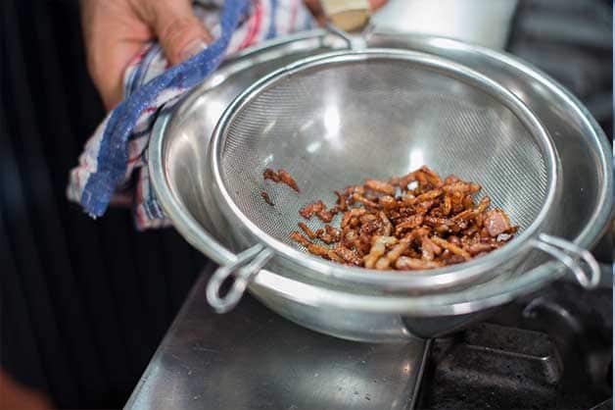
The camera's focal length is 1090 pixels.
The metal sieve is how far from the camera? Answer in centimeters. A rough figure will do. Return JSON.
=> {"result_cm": 79}
